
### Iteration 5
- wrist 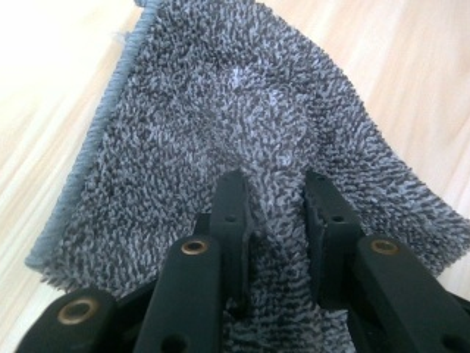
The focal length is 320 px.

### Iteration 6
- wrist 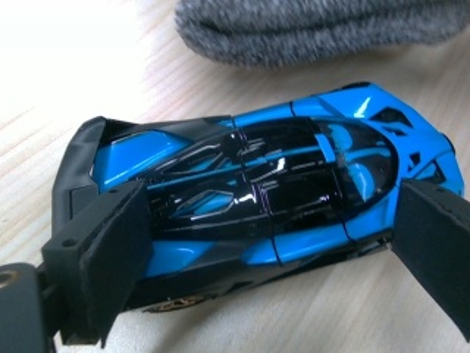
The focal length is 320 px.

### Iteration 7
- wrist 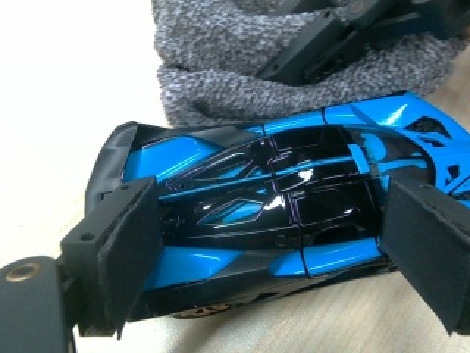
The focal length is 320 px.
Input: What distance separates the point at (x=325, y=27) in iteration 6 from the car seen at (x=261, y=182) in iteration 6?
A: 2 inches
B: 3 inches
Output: B
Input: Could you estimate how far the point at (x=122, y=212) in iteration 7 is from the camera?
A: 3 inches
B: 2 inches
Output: A
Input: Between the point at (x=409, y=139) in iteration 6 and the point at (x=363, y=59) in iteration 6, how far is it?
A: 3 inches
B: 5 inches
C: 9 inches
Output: A
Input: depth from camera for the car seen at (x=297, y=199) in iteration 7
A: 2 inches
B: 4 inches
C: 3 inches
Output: B
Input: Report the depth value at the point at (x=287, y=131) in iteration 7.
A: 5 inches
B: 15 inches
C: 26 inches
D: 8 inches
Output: A
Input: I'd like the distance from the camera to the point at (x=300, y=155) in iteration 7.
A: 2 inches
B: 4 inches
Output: B
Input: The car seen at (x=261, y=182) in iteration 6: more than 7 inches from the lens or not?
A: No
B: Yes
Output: A
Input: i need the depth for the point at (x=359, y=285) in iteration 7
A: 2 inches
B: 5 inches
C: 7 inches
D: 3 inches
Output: B
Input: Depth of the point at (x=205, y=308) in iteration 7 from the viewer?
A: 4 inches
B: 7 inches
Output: A
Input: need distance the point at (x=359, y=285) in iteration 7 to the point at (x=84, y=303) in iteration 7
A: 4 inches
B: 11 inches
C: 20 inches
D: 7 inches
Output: A
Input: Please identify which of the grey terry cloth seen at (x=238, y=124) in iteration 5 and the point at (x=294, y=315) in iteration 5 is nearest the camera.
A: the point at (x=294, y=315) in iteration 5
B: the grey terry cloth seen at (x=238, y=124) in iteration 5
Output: A
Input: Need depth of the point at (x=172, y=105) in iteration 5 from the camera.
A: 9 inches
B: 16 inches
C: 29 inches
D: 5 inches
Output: D
